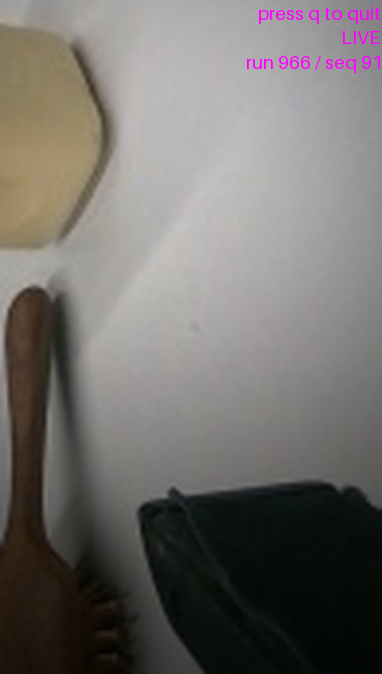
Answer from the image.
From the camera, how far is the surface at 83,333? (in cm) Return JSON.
{"value_cm": 37.5}
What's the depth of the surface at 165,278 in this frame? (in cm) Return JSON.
{"value_cm": 32.0}
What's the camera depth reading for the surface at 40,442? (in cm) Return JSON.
{"value_cm": 37.1}
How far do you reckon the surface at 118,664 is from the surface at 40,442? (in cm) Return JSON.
{"value_cm": 8.8}
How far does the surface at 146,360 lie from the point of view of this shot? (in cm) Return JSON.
{"value_cm": 33.4}
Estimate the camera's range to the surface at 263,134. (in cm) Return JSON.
{"value_cm": 27.1}
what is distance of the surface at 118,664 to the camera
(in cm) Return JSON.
{"value_cm": 35.0}
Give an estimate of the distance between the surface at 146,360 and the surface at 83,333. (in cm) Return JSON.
{"value_cm": 5.2}
